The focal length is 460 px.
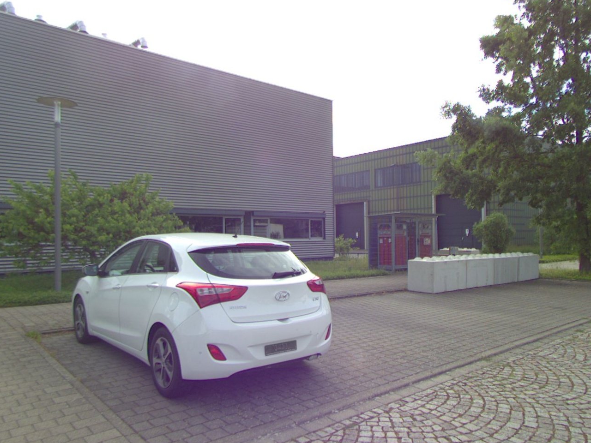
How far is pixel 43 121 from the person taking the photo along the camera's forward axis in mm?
15886

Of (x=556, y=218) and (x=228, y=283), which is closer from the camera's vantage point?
(x=228, y=283)

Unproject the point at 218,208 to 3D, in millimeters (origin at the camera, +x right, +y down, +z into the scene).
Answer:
(-3379, -542, 20138)

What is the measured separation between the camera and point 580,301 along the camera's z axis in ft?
33.2

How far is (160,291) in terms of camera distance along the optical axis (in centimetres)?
429

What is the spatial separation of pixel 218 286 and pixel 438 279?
9.03 meters

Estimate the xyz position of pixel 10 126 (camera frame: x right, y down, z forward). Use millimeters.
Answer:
(-9490, -3049, 15194)

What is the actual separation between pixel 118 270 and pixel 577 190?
1400cm

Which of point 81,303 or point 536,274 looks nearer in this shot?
point 81,303

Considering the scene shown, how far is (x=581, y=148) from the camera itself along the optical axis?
44.6ft

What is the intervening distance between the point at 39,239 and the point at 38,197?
1072mm

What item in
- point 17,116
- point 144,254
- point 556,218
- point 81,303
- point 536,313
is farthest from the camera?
point 556,218

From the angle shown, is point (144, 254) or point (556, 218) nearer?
point (144, 254)

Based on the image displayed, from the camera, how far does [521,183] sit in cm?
1499

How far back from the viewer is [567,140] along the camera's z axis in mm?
14347

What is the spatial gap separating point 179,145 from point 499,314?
1458 centimetres

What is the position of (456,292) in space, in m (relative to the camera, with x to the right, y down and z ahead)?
(4.03, 1.72, 11.48)

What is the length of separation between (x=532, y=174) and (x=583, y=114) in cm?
252

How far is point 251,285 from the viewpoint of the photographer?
13.4ft

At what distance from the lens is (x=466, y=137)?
629 inches

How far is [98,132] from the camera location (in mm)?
17042

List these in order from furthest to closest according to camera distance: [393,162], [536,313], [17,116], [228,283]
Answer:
[393,162], [17,116], [536,313], [228,283]

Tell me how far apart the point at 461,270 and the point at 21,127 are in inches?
579
